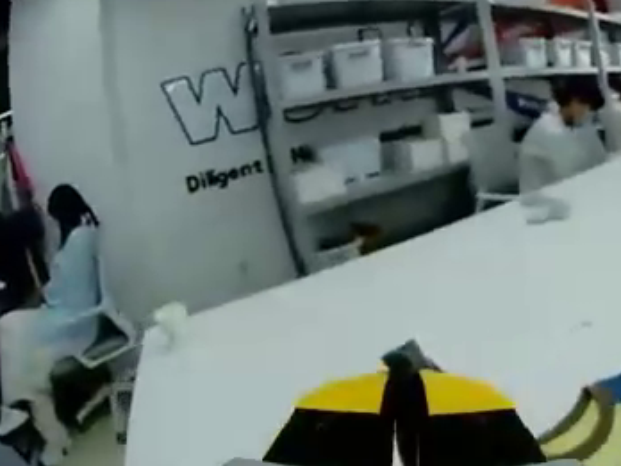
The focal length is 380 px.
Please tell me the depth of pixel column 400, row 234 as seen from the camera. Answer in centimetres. The camera is 274.1 centimetres from pixel column 400, row 234.
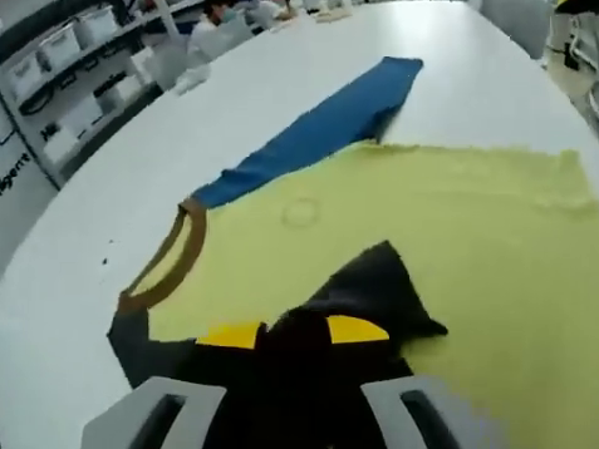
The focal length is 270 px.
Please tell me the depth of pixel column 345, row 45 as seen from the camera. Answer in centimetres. The camera is 56.9 centimetres from pixel column 345, row 45.
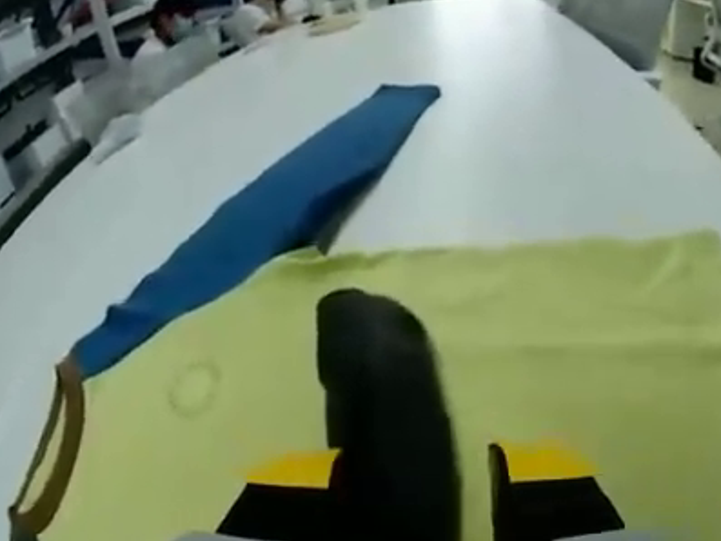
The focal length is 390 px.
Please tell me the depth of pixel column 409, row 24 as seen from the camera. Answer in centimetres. The camera is 84.0 centimetres from pixel column 409, row 24.
